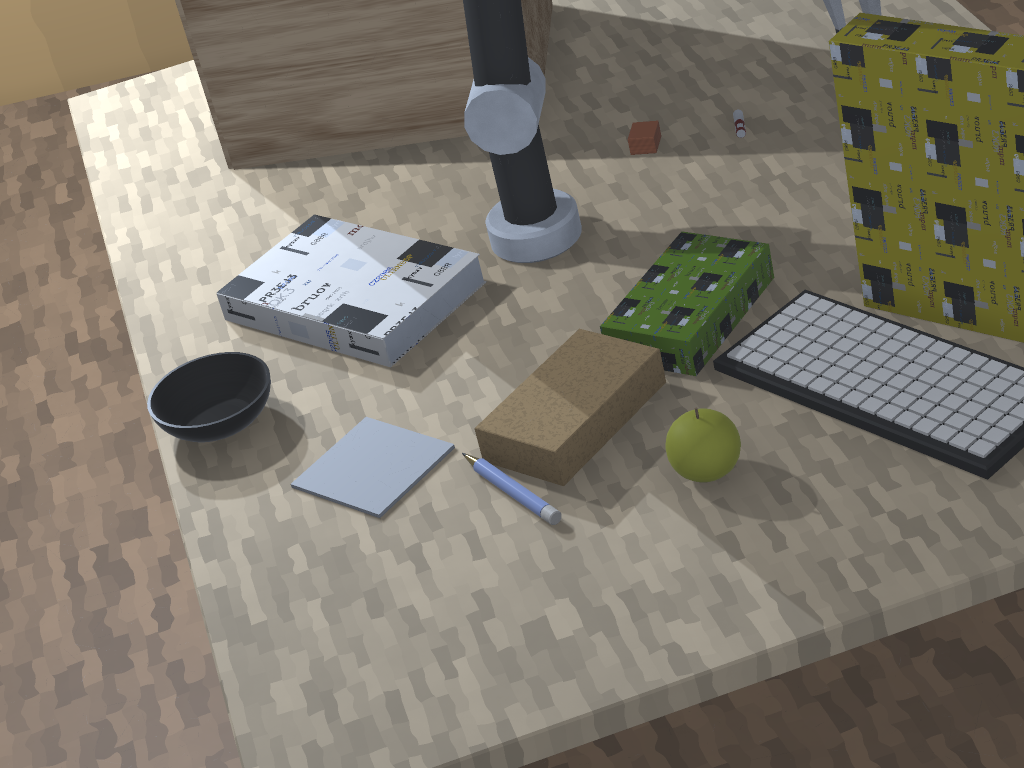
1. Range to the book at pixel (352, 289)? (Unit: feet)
~7.2 ft.
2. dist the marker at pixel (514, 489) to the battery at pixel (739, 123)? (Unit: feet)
~2.0 ft.
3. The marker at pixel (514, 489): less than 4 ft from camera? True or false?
False.
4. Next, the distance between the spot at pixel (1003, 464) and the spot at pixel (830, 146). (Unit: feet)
~1.9 ft.
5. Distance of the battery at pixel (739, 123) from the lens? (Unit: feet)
~7.7 ft.
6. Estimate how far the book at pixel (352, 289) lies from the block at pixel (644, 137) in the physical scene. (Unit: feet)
~1.2 ft.
